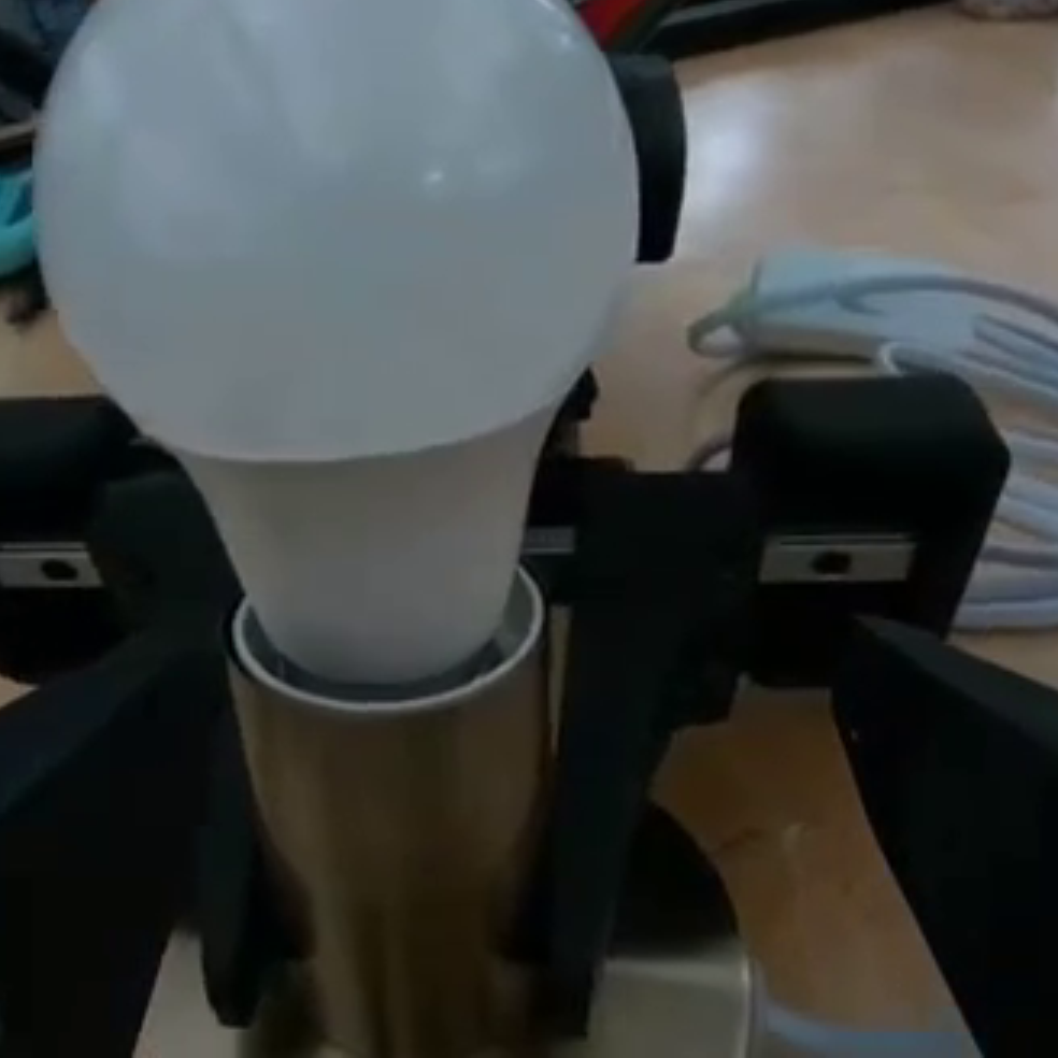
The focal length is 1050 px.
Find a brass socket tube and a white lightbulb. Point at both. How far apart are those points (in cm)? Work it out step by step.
Brass socket tube: at (372, 833), depth ~ 11.8 cm
White lightbulb: at (333, 208), depth ~ 8.4 cm
Difference across the image ~ 6.2 cm
Depth difference = 11.8 - 8.4 = 3.4 cm
Straight-line distance = sqrt(difference across the image**2 + depth difference**2) = sqrt(6.2**2 + 3.4**2) = 7.1 cm
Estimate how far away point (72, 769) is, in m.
0.075
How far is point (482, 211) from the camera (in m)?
0.086
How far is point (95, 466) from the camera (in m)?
0.178
